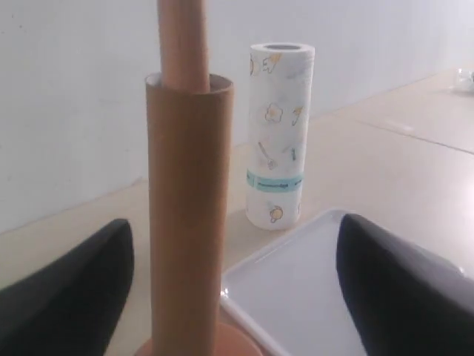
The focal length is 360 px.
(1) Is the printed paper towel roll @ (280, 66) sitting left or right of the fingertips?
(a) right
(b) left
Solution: a
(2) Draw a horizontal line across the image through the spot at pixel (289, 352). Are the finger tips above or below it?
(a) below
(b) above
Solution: b
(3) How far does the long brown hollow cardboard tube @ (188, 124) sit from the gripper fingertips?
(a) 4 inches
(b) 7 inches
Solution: a
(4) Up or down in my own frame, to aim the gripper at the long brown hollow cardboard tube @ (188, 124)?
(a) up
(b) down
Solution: a
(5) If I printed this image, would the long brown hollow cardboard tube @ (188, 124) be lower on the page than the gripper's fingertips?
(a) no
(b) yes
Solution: a
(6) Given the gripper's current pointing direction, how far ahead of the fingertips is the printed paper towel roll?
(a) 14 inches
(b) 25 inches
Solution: a
